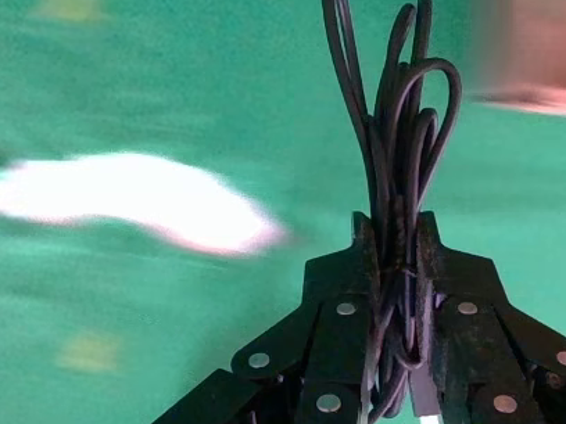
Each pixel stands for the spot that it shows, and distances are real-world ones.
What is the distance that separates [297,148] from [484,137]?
0.09 metres

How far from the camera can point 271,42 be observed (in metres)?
0.25

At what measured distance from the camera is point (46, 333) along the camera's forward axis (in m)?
0.24

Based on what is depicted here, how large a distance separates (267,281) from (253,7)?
0.11 m

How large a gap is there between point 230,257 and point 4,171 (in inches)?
3.44

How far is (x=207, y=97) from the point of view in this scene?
24.2 cm

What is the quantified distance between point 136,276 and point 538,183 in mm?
194

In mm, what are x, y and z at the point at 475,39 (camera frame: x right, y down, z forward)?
(89, -80, 271)

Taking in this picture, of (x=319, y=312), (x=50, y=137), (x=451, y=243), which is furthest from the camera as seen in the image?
(x=451, y=243)

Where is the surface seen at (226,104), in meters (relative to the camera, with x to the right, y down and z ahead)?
(-0.021, -0.042, 0.244)

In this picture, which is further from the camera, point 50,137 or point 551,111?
point 551,111

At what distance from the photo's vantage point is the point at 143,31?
0.23 meters

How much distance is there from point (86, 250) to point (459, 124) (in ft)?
0.55

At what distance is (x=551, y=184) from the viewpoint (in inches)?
11.50

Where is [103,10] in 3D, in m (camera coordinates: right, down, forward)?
(-0.064, -0.073, 0.228)

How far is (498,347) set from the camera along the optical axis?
97 mm

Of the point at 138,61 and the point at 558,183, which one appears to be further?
the point at 558,183

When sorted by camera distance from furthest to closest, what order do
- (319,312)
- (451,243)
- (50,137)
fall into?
(451,243) > (50,137) > (319,312)

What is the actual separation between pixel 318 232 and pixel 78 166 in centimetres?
9.8

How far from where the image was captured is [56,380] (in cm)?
23.9

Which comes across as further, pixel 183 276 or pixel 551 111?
pixel 551 111

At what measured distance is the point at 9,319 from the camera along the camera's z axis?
0.761ft

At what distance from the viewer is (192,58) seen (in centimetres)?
23.8
